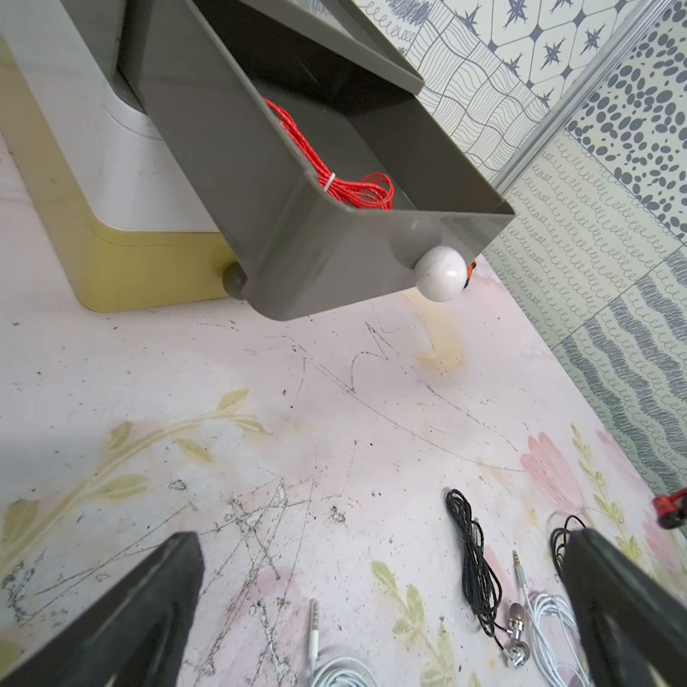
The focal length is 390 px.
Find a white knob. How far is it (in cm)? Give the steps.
Location: (442, 268)
Edges: (419, 291), (462, 257)
Apparent span = √((462 − 419)² + (291 − 257)²) = 55 px
Real span ≈ 2.8 cm
Depth = focal length × real span / apparent span = 390 × 2.8 / 55 = 19.9 cm
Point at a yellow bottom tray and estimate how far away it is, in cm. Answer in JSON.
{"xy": [129, 270], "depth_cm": 25.3}
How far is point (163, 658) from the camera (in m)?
0.081
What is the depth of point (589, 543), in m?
0.088
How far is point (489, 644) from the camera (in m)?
0.295
